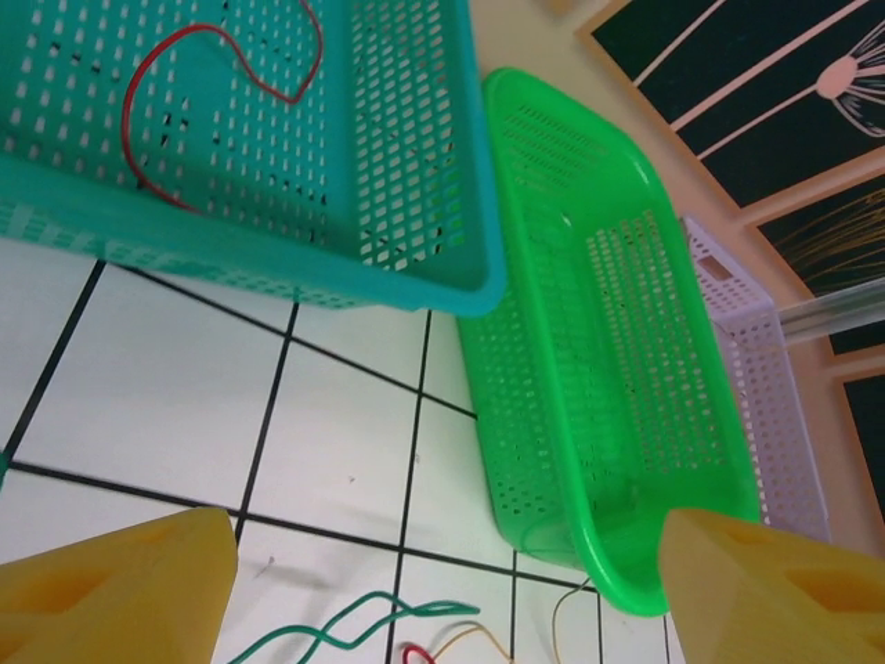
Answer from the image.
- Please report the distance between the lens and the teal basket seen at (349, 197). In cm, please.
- Roughly 36.9 cm from the viewpoint.
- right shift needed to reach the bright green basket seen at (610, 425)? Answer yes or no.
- yes
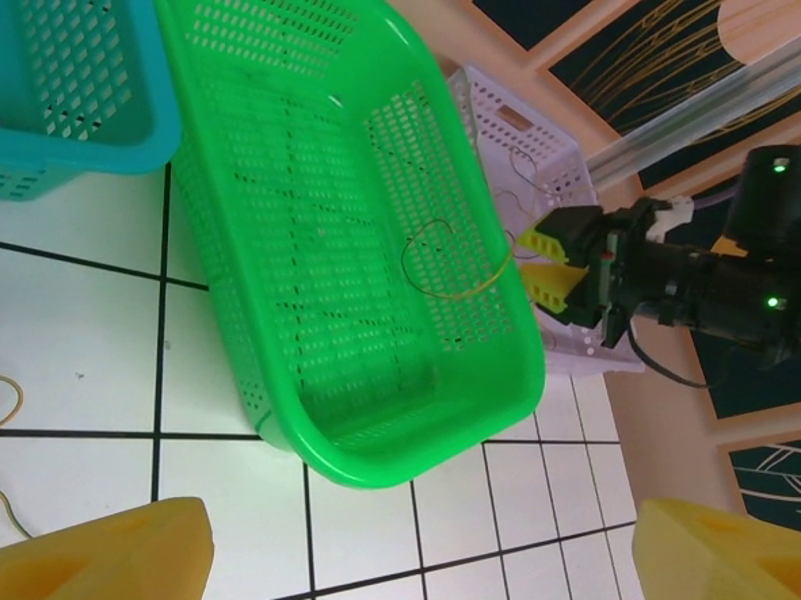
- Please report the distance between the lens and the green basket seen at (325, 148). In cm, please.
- Roughly 48.6 cm from the viewpoint.
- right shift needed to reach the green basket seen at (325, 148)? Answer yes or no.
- no
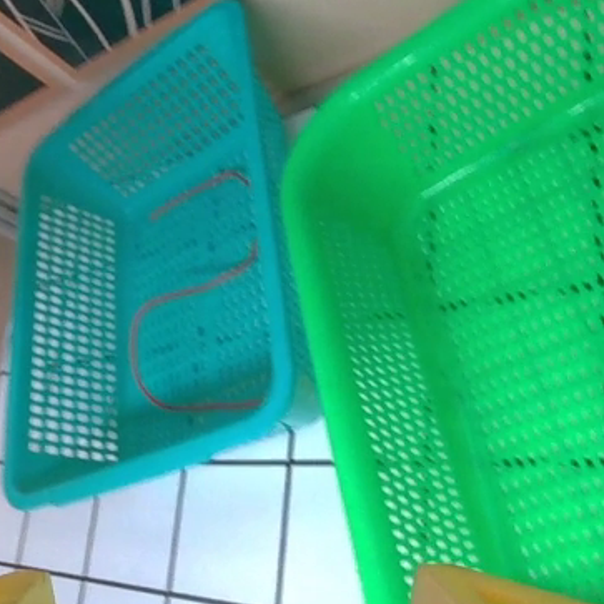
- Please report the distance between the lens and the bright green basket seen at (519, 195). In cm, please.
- Roughly 40.8 cm from the viewpoint.
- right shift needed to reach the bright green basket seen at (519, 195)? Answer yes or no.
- yes
